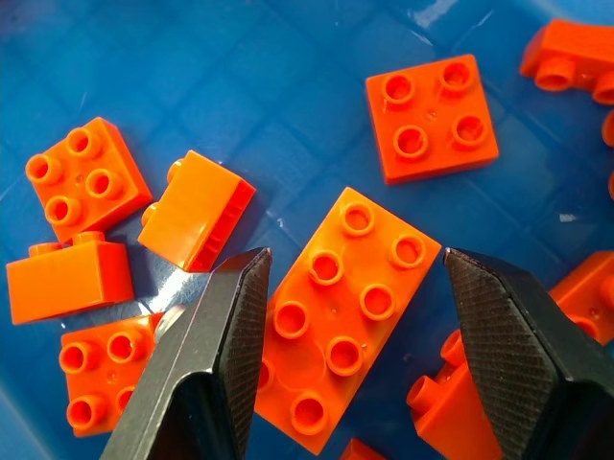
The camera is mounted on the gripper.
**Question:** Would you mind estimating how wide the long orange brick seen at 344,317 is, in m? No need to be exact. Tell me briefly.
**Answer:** The width of the long orange brick seen at 344,317 is 0.03 m.

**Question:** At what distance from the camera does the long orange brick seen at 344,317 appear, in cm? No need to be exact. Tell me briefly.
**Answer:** The long orange brick seen at 344,317 has a depth from the camera of 10 cm.

